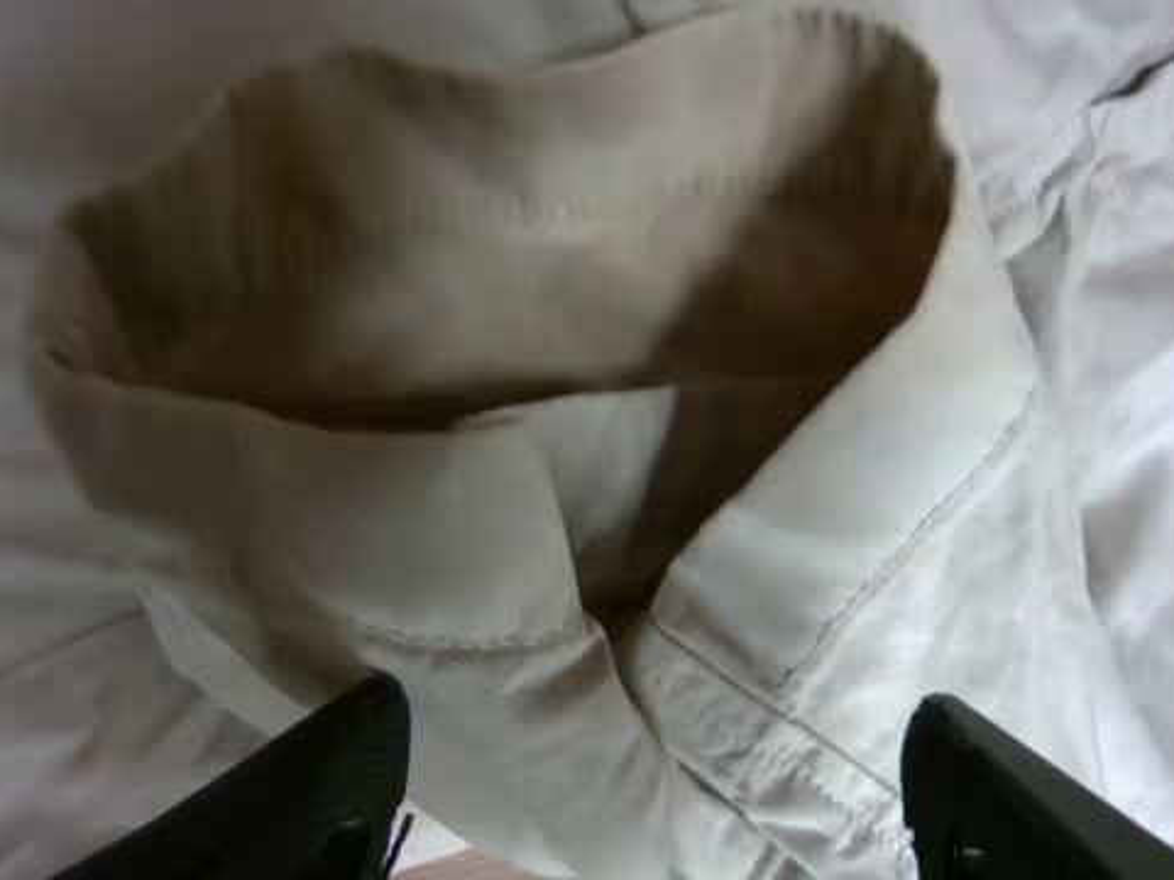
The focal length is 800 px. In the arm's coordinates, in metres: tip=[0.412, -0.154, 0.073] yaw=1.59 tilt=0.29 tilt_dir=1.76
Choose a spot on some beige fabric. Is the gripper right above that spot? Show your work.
Beige fabric: pixel (531, 358)
Where the gripper would land: (559, 479)
Gap right in the image ~ -0.003 m
Gap up in the image ~ 0.023 m
Image right, in the arm's axes = (cos(yaw), sin(yaw)) = (cos(1.59), sin(1.59)) = (-0.019, 1.000)
Image up, in the arm's axes = (-sin(yaw), cos(yaw)) = (-1.000, -0.019)
Move = gap right * image right + gap up * image up = -0.003 * (-0.019, 1.000) + 0.023 * (-1.000, -0.019) = (-0.023, -0.003) m
Goal = tip + move = (0.412, -0.154) + (-0.023, -0.003) = (0.389, -0.157) m
Distance to move = sqrt((-0.023)**2 + (-0.003)**2) = 0.023 m
Lined up (within 0.02 m)? 0.023 >= 0.02, so no
